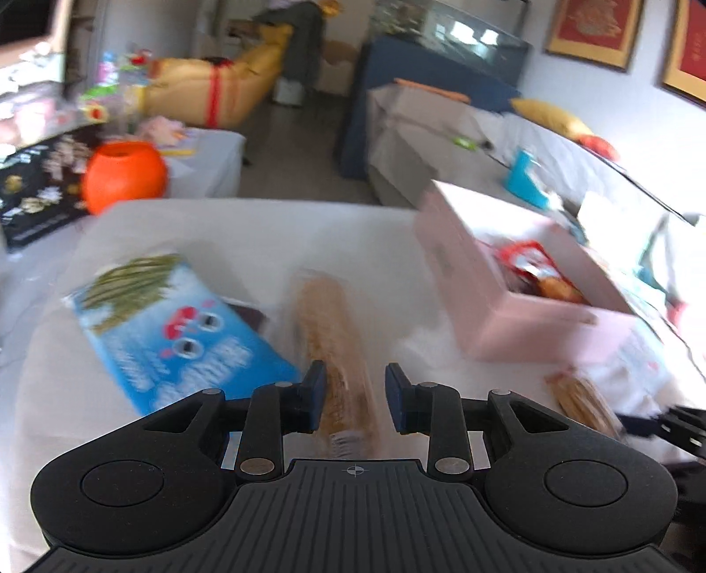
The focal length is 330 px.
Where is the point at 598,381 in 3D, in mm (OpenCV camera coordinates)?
(249, 91, 259)

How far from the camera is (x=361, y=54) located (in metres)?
1.651

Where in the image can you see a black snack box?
(35, 184)

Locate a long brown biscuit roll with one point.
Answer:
(331, 347)

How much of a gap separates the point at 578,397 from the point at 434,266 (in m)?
0.185

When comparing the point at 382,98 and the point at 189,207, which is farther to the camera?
the point at 382,98

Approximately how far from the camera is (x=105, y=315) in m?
0.157

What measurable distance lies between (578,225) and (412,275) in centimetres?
86.6

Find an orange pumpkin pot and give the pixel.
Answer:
(126, 173)

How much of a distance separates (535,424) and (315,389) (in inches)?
2.73

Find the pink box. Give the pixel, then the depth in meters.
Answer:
(507,303), 0.213 meters

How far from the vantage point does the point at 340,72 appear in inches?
94.36

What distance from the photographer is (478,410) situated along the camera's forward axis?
9.2 centimetres

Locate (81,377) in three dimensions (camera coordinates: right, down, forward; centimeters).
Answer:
(-17.1, 5.3, 15.0)

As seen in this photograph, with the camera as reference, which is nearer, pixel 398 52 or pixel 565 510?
pixel 565 510

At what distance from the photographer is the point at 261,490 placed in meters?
0.052

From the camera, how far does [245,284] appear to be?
253 millimetres

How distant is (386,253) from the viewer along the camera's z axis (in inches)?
13.36

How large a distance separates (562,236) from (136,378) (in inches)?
18.67

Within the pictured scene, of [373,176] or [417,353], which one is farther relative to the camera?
[373,176]

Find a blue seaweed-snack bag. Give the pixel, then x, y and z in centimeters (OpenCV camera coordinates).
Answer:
(176, 335), at (-10.3, 2.5, 17.2)

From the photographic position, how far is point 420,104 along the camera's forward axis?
1.465 metres

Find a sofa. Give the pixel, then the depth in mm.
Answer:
(463, 128), 1521 mm
